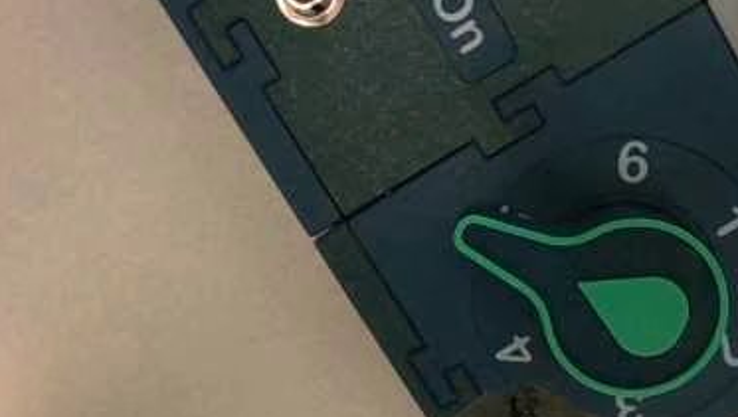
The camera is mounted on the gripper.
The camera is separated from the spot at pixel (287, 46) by 20.6 centimetres.
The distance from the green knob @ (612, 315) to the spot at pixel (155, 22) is 19.6 centimetres.
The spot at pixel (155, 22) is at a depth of 30.3 centimetres.
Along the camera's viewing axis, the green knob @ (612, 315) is 18.0 centimetres out.
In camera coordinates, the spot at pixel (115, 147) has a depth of 31.1 centimetres.
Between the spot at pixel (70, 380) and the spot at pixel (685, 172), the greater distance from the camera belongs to the spot at pixel (70, 380).
